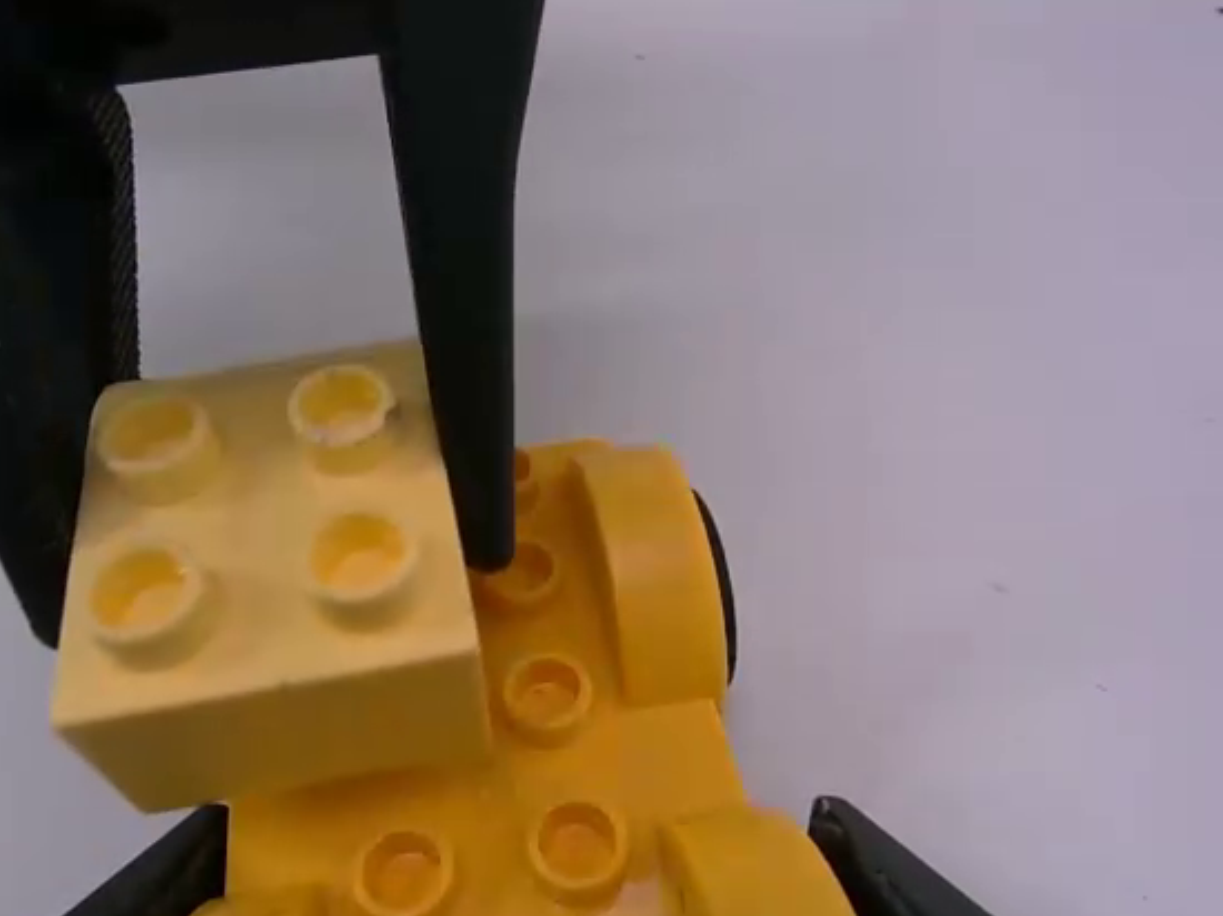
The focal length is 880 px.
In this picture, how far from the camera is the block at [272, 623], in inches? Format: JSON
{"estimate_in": 2.7}
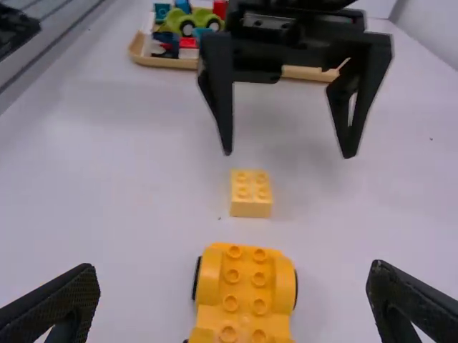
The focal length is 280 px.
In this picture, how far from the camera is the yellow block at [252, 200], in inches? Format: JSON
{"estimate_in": 8.5}
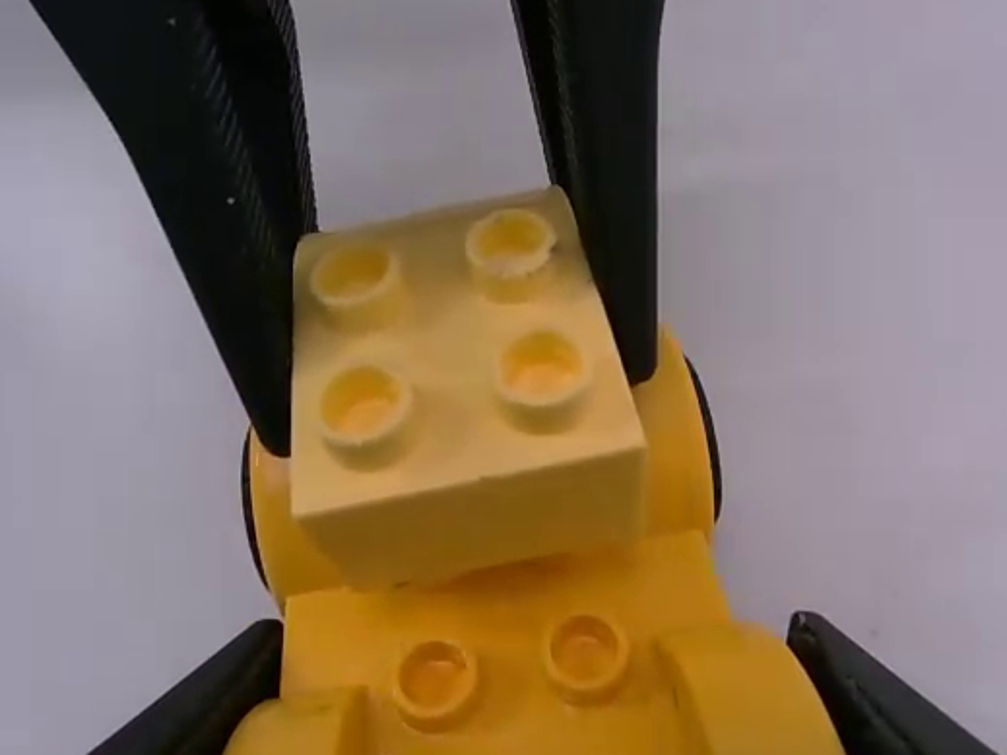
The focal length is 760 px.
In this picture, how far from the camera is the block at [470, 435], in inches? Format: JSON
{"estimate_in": 2.9}
